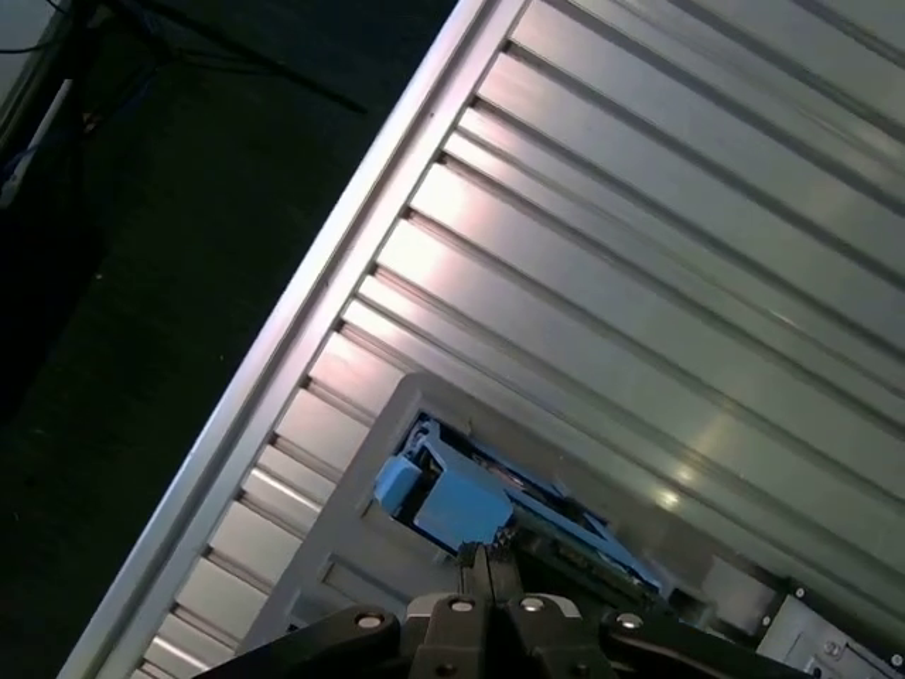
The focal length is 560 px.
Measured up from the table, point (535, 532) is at 0.15 meters.
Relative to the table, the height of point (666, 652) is 0.24 meters.
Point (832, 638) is 0.03 meters above the table.
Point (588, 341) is 0.00 meters above the table.
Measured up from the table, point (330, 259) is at 0.00 meters.
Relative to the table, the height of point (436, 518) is 0.16 meters.
